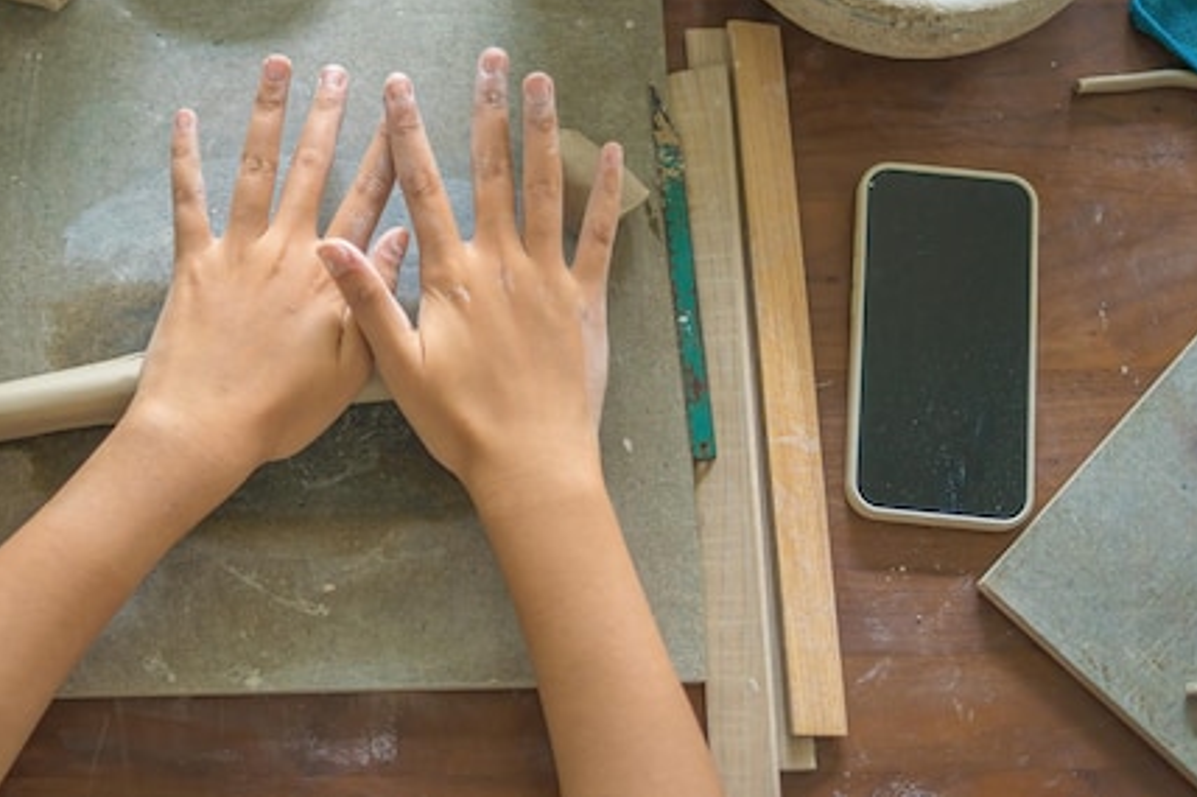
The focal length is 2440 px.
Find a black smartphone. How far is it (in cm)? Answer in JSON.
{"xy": [943, 348], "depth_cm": 102.6}
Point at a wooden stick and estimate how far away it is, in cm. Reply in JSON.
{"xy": [790, 745], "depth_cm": 98.4}
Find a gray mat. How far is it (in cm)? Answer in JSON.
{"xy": [104, 275], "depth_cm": 102.2}
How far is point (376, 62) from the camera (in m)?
1.049
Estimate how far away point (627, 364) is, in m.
1.020
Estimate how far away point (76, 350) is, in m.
1.014
